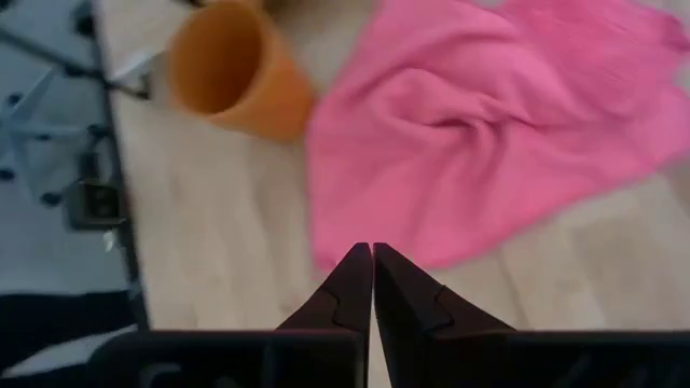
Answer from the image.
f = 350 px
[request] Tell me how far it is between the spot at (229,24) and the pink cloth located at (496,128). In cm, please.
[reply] 21.2 cm.
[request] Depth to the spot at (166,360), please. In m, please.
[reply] 0.035 m.
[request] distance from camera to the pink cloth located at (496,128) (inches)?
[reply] 9.9 in.
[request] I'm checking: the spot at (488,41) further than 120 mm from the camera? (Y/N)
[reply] Y.
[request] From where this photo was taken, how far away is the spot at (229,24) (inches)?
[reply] 10.2 in.
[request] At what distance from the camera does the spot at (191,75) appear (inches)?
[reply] 10.3 in.
